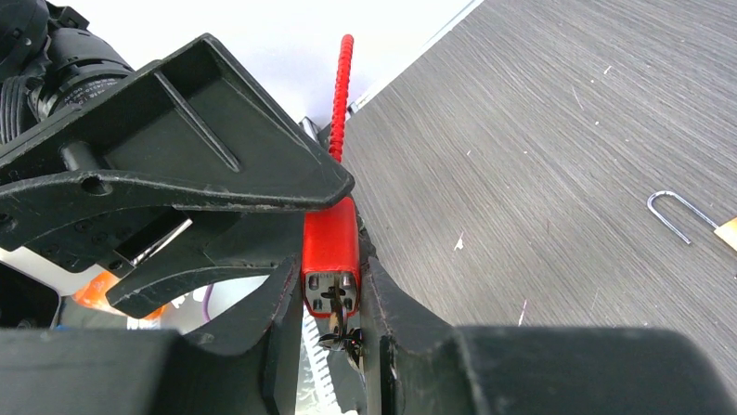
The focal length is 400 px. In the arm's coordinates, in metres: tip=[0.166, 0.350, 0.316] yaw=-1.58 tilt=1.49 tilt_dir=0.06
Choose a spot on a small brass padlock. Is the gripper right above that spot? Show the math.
Small brass padlock: at (724, 230)
Spot straight below the gripper: (330, 265)
Error right in the picture ≈ 0.164 m
Error up in the picture ≈ 0.094 m
Picture right, in the arm's axes = (cos(yaw), sin(yaw)) = (cos(-1.58), sin(-1.58)) = (-0.009, -1.000)
Picture up, in the arm's axes = (-sin(yaw), cos(yaw)) = (1.000, -0.009)
Move = error right * picture right + error up * picture up = 0.164 * (-0.009, -1.000) + 0.094 * (1.000, -0.009) = (0.093, -0.165) m
Goal = tip + move = (0.166, 0.350) + (0.093, -0.165) = (0.259, 0.185) m
Length of the move = sqrt(0.093^2 + (-0.165)^2) = 0.189 m
Lined up (within 0.02 m)? 0.189 >= 0.02, so no
